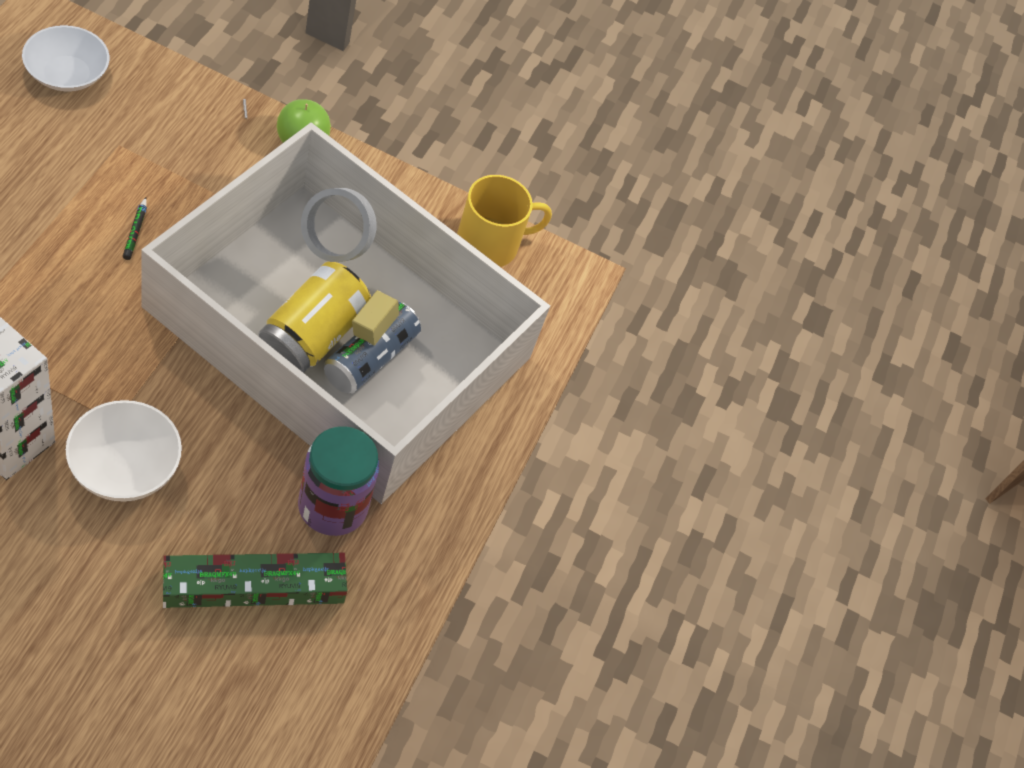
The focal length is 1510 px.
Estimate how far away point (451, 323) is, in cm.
197.6
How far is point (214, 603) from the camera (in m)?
1.699
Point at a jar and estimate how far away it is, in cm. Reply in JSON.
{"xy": [338, 481], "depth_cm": 168.1}
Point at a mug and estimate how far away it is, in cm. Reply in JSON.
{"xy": [499, 208], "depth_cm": 206.4}
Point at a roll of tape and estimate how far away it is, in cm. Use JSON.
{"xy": [310, 229], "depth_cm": 190.2}
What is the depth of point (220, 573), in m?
1.692
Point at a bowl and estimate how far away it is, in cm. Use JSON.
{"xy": [123, 450], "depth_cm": 178.3}
